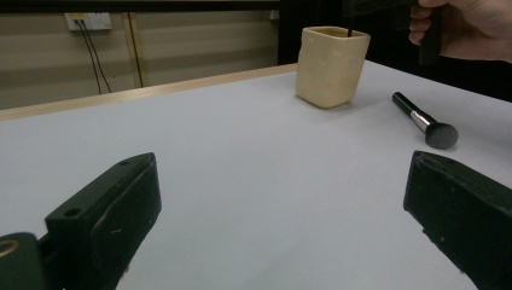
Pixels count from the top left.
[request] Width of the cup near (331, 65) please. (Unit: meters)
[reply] 0.096 meters
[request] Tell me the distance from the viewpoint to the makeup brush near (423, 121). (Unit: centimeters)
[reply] 37.3 centimeters
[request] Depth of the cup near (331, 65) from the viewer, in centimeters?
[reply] 37.3 centimeters
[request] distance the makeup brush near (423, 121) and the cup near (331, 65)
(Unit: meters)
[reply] 0.154 meters
